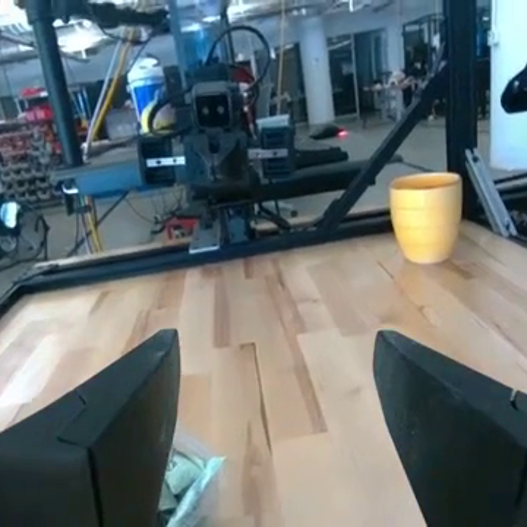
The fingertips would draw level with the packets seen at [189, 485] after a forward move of 13.8 centimetres.
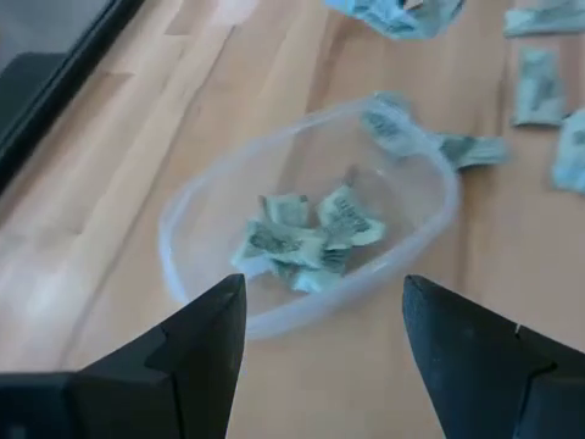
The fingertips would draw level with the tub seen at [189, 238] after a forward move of 14.0 centimetres.
